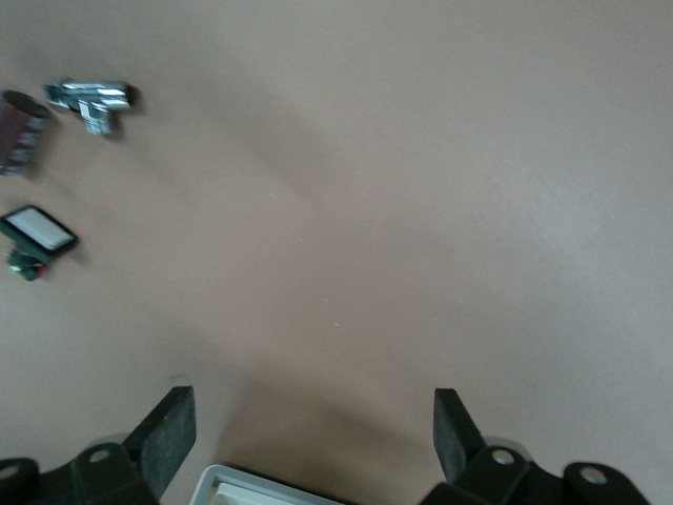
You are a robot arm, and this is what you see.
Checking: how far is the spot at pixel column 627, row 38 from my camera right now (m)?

0.267

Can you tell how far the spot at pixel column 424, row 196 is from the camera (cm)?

31.8

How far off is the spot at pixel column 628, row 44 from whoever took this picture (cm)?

26.9

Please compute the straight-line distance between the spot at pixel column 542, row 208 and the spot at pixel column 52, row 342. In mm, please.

470

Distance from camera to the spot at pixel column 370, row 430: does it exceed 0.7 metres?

no

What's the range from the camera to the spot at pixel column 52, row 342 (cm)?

40.5

